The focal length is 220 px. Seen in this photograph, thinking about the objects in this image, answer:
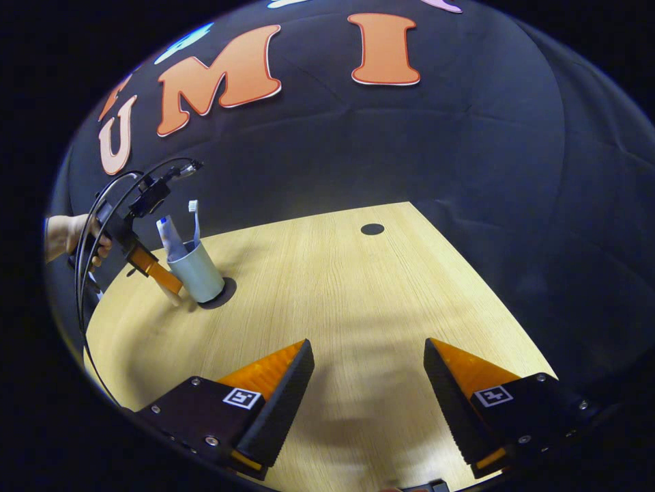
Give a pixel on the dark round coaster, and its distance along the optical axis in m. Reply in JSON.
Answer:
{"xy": [225, 294], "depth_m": 0.389}

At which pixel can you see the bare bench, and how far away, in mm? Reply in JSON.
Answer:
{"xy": [363, 301], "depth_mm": 309}

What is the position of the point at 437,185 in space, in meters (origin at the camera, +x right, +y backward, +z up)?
(0.306, -0.543, 0.199)

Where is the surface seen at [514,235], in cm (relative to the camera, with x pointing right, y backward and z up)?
(54.3, -46.9, 4.1)

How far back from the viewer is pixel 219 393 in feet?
0.228

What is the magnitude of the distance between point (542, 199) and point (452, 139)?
12.94 inches

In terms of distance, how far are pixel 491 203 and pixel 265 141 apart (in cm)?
62.5

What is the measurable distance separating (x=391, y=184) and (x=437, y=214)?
17.8 centimetres

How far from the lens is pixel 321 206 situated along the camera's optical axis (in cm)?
59.9

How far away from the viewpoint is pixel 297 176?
1.744ft

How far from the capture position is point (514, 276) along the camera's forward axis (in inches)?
20.37

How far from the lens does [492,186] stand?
0.454m

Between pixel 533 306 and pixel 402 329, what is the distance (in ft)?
2.311

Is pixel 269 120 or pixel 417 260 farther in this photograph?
pixel 269 120

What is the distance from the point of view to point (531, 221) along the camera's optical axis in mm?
423

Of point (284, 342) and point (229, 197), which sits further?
point (229, 197)

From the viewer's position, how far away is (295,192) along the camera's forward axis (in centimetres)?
56.4

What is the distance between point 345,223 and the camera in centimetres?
56.2

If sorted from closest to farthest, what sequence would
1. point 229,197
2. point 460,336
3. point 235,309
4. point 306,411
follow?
point 306,411 < point 460,336 < point 235,309 < point 229,197
